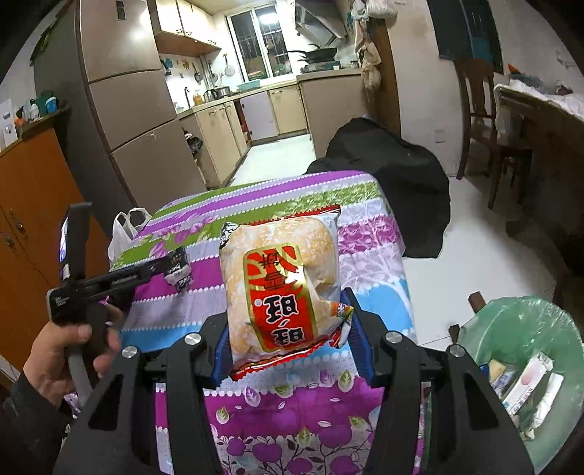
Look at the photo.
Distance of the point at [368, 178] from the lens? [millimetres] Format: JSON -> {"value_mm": 420}
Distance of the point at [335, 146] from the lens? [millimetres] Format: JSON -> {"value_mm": 1255}
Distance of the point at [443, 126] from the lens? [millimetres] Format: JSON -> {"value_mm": 1103}
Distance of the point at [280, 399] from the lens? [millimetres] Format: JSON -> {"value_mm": 162}
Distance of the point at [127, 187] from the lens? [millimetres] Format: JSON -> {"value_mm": 734}
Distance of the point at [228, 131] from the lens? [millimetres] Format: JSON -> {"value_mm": 2025}
